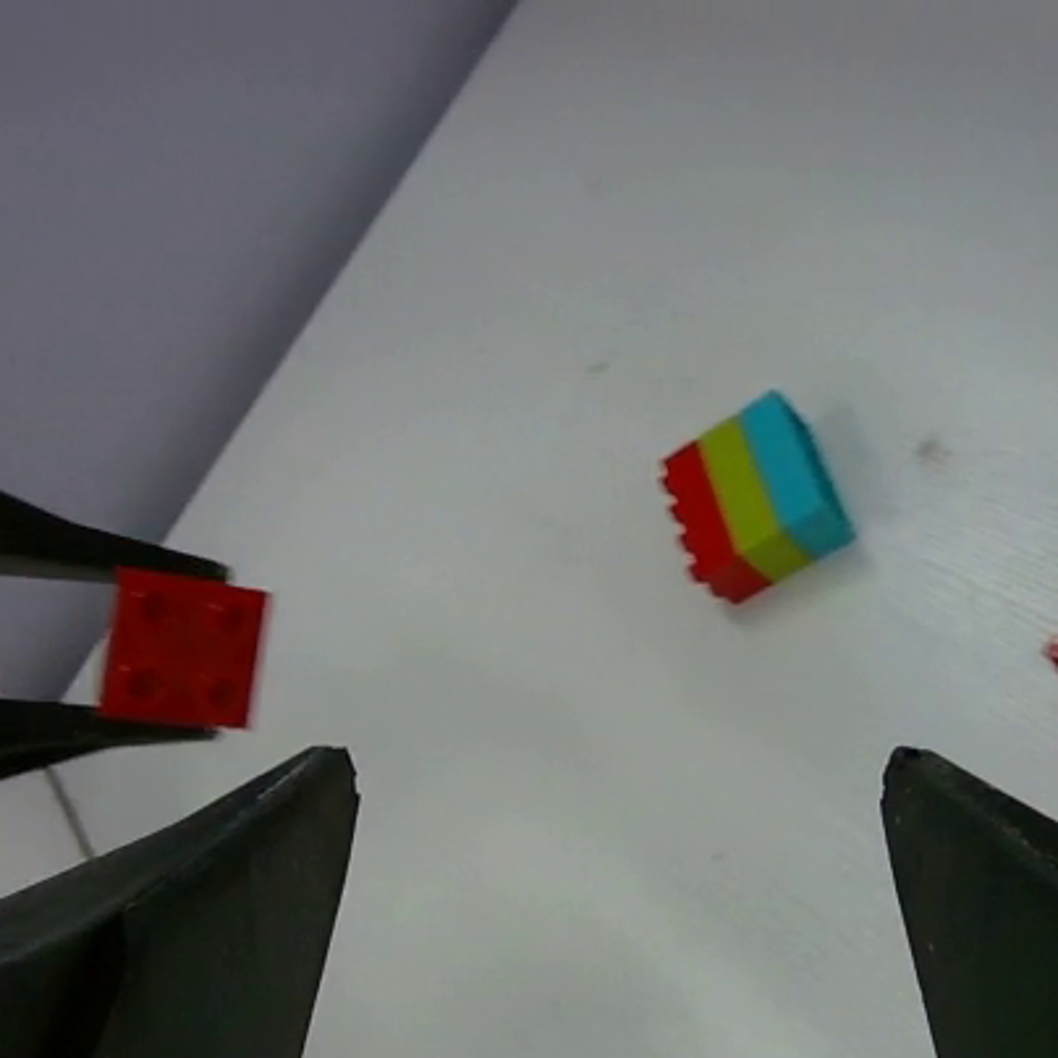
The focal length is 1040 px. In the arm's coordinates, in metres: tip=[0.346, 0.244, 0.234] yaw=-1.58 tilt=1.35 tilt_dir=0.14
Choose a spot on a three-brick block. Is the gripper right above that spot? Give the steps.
Three-brick block: pixel (755, 498)
Spot straight below the gripper: (1022, 960)
Offset right in the image ~ -0.066 m
Offset up in the image ~ 0.175 m
Image right, in the arm's axes = (cos(yaw), sin(yaw)) = (cos(-1.58), sin(-1.58)) = (-0.009, -1.000)
Image up, in the arm's axes = (-sin(yaw), cos(yaw)) = (1.000, -0.009)
Move = offset right * image right + offset up * image up = -0.066 * (-0.009, -1.000) + 0.175 * (1.000, -0.009) = (0.176, 0.064) m
New position = tip + move = (0.346, 0.244) + (0.176, 0.064) = (0.522, 0.308) m
Distance to move = sqrt(0.176**2 + 0.064**2) = 0.187 m
Lined up (within 0.02 m)? 0.187 >= 0.02, so no
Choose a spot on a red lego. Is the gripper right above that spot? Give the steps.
Red lego: pixel (184, 642)
Spot straight below the gripper: (1022, 960)
Offset right in the image ~ -0.111 m
Offset up in the image ~ 0.047 m
Image right, in the arm's axes = (cos(yaw), sin(yaw)) = (cos(-1.58), sin(-1.58)) = (-0.009, -1.000)
Image up, in the arm's axes = (-sin(yaw), cos(yaw)) = (1.000, -0.009)
Move = offset right * image right + offset up * image up = -0.111 * (-0.009, -1.000) + 0.047 * (1.000, -0.009) = (0.048, 0.111) m
New position = tip + move = (0.346, 0.244) + (0.048, 0.111) = (0.394, 0.355) m
Distance to move = sqrt(0.048**2 + 0.111**2) = 0.121 m
Lined up (within 0.02 m)? 0.121 >= 0.02, so no
